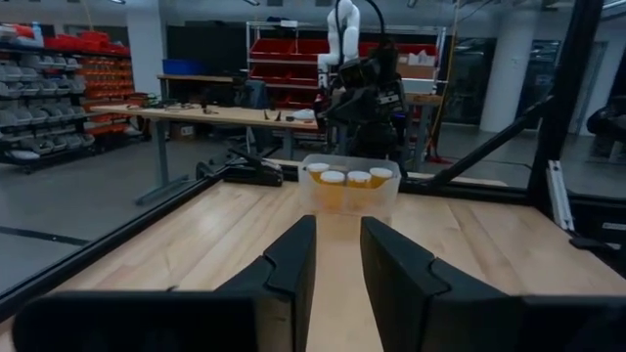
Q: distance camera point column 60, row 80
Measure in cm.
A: I'd estimate 363.0 cm.
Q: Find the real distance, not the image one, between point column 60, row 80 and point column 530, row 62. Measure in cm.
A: Best guess: 623.1 cm.
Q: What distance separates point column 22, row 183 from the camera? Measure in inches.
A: Looks like 115.7 in.
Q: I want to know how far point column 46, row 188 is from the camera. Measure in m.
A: Close to 2.865 m.
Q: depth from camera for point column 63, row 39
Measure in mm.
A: Maybe 3665 mm.
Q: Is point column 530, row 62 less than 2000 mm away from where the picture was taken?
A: no
